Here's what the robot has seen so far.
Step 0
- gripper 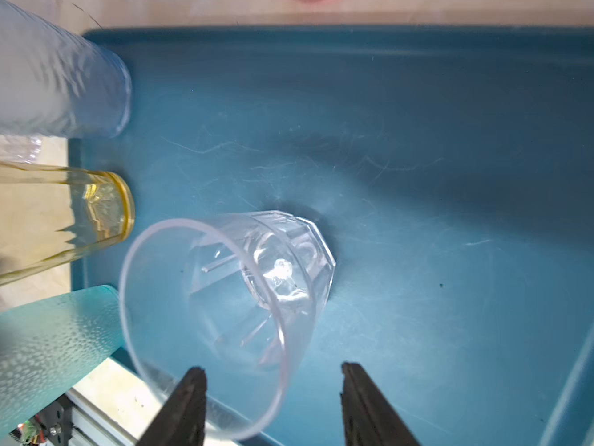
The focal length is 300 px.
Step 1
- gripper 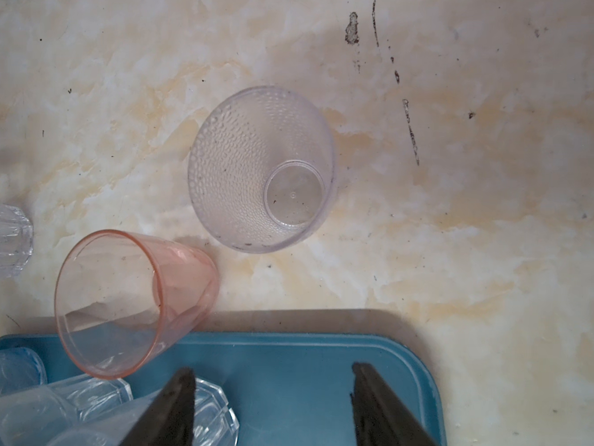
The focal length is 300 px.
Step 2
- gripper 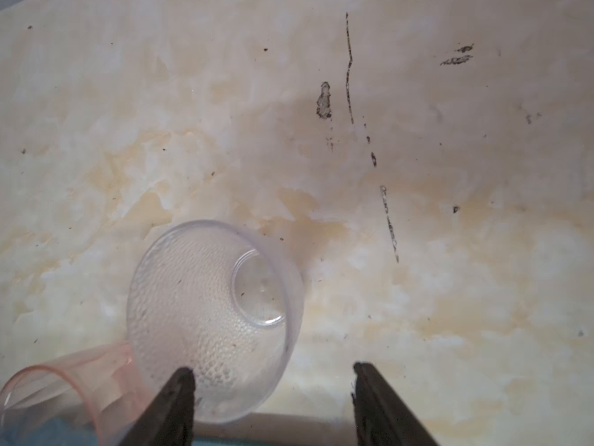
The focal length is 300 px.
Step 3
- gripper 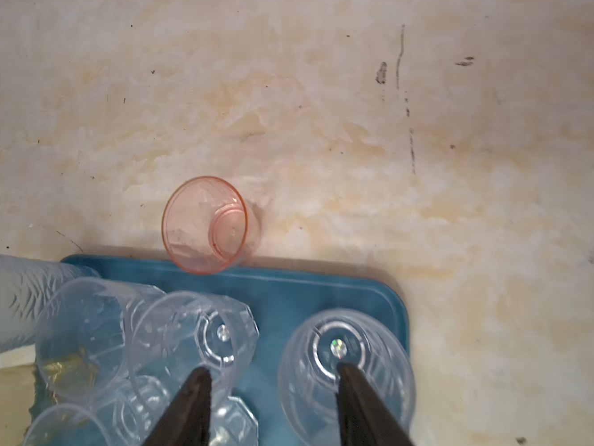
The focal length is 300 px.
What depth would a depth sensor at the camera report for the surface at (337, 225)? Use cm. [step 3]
30.2
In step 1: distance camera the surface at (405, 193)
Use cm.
20.3
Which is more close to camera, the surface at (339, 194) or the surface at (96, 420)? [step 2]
surface at (96, 420)
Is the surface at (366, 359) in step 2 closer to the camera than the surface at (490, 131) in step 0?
no
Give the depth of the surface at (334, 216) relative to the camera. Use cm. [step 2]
18.9
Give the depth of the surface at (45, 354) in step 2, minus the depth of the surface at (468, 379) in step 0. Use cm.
5.7
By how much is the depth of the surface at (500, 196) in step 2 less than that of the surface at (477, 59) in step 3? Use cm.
13.7
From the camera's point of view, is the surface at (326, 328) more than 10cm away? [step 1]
yes
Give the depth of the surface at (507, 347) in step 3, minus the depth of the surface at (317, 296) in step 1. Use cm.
6.3
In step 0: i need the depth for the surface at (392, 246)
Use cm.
17.5
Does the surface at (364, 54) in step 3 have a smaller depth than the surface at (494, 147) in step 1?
no
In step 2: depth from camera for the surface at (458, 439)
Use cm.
17.0
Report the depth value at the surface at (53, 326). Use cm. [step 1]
25.5
